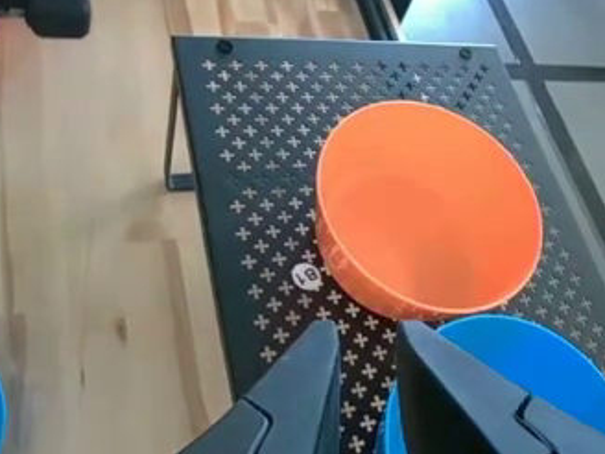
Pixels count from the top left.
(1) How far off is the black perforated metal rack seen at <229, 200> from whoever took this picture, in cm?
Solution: 31.7
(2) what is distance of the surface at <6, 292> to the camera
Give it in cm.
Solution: 41.7
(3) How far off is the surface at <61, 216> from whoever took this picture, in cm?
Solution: 45.4
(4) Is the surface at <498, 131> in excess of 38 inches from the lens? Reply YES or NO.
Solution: NO
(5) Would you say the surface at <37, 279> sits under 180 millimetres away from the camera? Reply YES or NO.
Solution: NO
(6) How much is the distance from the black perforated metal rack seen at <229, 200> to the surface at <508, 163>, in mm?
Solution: 149
